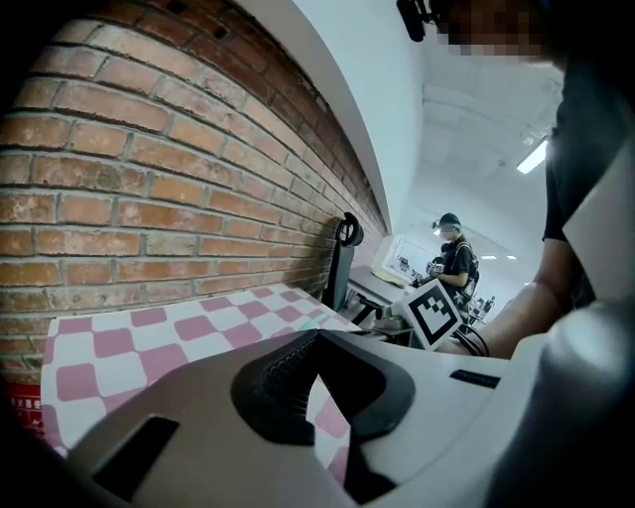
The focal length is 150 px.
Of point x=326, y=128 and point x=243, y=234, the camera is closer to point x=243, y=234.
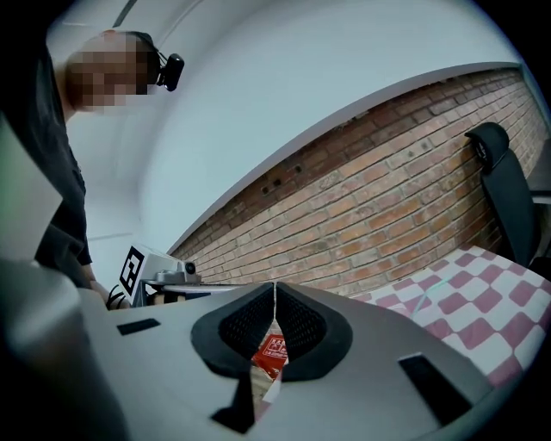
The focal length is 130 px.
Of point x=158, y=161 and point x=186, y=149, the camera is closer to point x=186, y=149.
